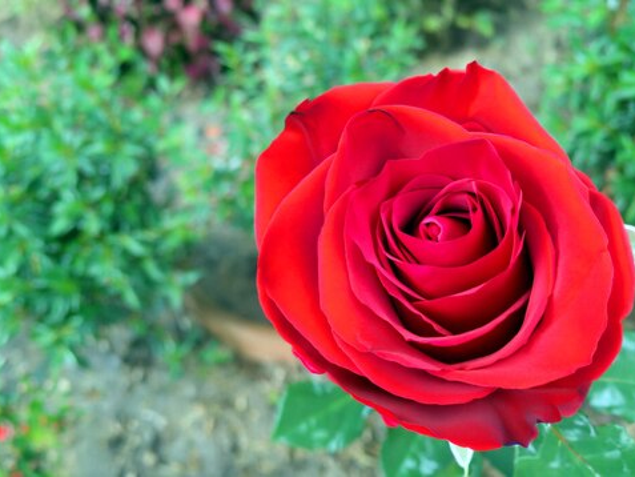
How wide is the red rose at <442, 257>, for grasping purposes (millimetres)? 98mm
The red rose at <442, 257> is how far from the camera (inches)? 10.0in
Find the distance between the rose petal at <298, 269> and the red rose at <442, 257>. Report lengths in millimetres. 37mm
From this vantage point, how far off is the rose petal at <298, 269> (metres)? 0.263m
